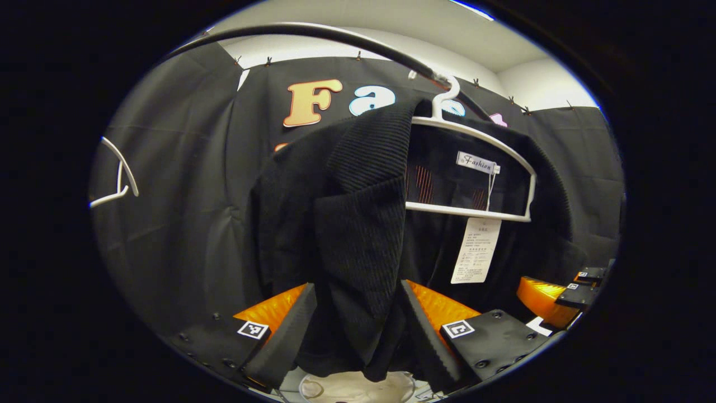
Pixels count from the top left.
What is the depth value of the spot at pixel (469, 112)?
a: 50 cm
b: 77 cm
b
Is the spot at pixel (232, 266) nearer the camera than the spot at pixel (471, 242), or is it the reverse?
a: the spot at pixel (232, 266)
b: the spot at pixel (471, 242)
b
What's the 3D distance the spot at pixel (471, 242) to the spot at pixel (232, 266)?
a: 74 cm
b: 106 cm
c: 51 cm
b
